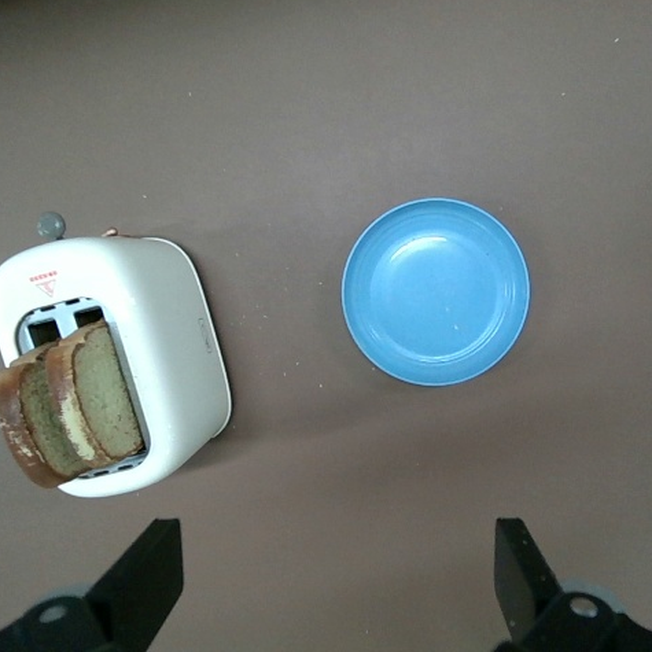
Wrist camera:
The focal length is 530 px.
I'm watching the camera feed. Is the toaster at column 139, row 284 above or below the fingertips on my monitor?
above
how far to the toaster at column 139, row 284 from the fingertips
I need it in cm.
35.9 cm
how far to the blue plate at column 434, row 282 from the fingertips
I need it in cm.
43.7 cm
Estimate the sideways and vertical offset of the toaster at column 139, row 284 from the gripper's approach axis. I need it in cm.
19.0 cm to the left / 7.4 cm up
